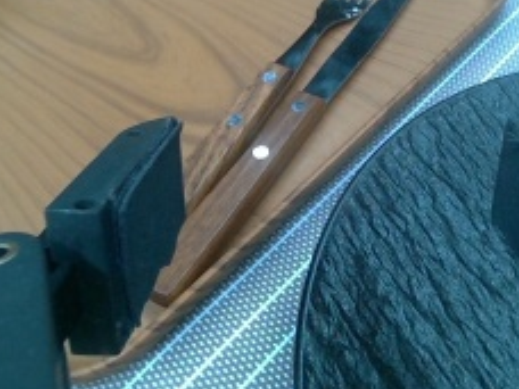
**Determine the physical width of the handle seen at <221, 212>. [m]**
0.014 meters

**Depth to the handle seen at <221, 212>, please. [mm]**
165 millimeters

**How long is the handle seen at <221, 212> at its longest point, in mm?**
95 millimeters

